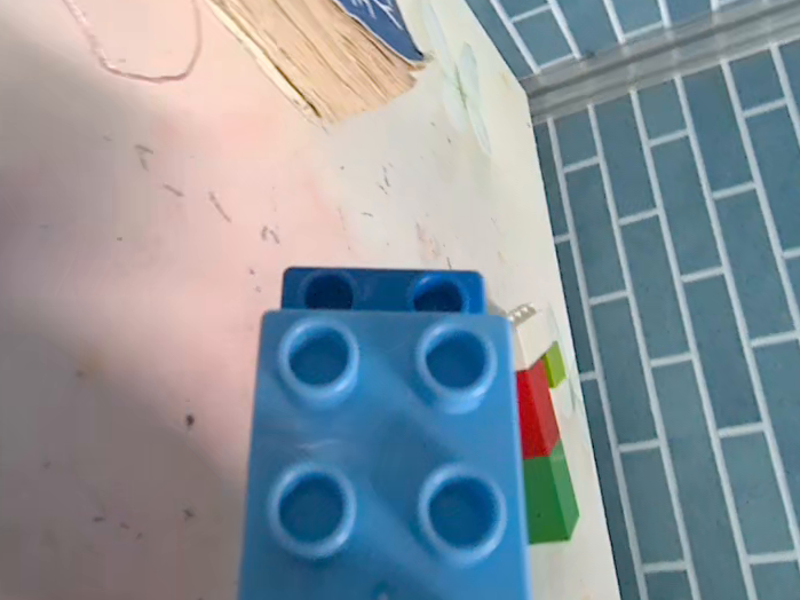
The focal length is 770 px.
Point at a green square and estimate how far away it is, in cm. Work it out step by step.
Pixel: (554, 508)
Edges: (546, 456), (555, 540)
Size in the image = sqrt((555 - 546)^2 + (540 - 456)^2) = 84 px
Physical size ≈ 3.7 cm
Distance = focal length * physical size / size in the image = 770 * 3.7 / 84 = 33.9 cm
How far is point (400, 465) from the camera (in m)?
0.080
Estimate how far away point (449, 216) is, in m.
0.406
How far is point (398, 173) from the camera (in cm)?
35.6
